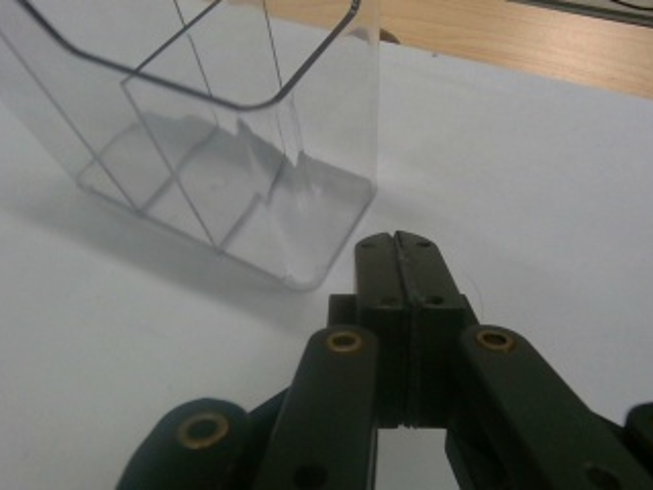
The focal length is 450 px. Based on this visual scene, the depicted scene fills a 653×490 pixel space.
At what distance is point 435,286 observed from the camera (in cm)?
8.3

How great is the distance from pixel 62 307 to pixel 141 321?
3.4 cm

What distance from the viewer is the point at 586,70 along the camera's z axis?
0.802 feet

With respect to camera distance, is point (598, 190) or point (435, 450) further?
point (598, 190)

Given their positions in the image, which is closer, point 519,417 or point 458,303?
point 519,417

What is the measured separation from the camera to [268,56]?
9.60 inches

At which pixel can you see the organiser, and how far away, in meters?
[215, 131], 0.112 meters

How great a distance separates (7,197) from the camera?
20.8cm

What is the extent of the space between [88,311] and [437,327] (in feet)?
0.478

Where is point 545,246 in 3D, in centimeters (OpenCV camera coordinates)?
(8.5, 0.0, 16.7)

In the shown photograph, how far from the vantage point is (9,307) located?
0.177 meters

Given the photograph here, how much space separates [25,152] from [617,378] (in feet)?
0.883

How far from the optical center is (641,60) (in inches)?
9.61

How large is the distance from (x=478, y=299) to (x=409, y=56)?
0.472 feet

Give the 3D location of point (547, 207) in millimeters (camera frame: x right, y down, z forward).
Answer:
(91, -15, 176)

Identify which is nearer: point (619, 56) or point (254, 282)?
point (254, 282)

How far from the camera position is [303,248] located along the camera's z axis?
0.158m

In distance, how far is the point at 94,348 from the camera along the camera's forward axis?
0.539 feet
